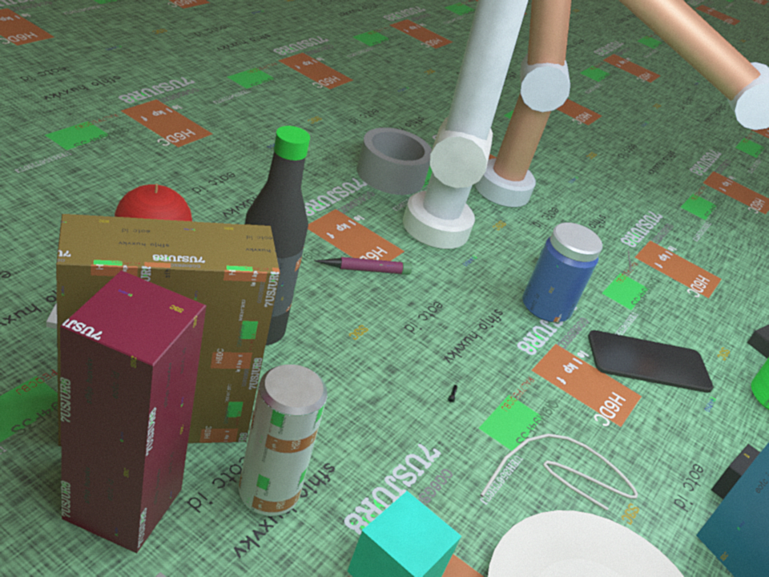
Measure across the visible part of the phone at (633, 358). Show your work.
Real size ≈ 14.5 cm
Edge pixels: (591, 350), (707, 372)
Size in the image = √((707 - 591)² + (372 - 350)²) = 118 px
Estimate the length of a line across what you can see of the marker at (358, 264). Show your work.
Real size ≈ 11.6 cm
Edge pixels: (314, 260), (410, 269)
Size in the image = √((410 - 314)² + (269 - 260)²) = 96 px
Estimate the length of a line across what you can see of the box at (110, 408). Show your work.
Real size ≈ 9.8 cm
Edge pixels: (61, 402), (190, 420)
Size in the image = √((190 - 61)² + (420 - 402)²) = 130 px
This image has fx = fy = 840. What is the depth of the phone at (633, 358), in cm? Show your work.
Depth = focal length × real size / size in the image = 840 × 14.5 / 118 = 103.2 cm
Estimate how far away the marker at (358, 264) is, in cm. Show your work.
Depth = focal length × real size / size in the image = 840 × 11.6 / 96 = 101.5 cm
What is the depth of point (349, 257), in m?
0.99
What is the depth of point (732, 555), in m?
0.77
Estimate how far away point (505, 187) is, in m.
1.17
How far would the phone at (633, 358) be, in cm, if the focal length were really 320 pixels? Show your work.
Depth = focal length × real size / size in the image = 320 × 14.5 / 118 = 39.3 cm
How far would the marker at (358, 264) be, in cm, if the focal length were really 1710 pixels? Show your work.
Depth = focal length × real size / size in the image = 1710 × 11.6 / 96 = 206.6 cm
